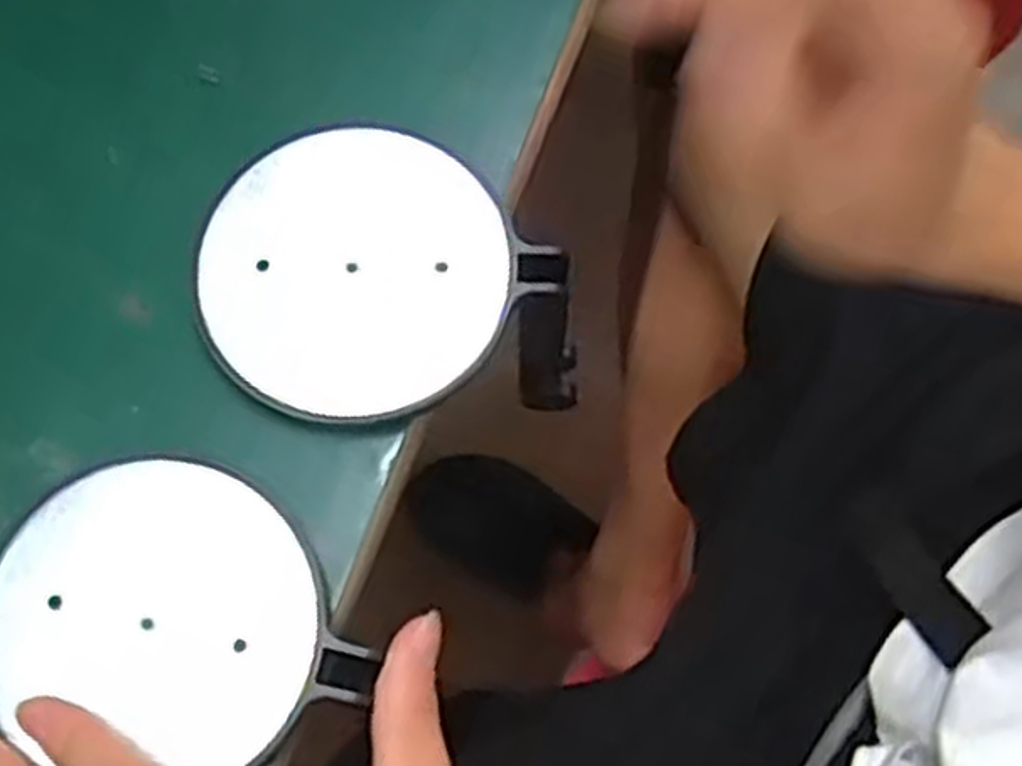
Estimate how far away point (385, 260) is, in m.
0.348
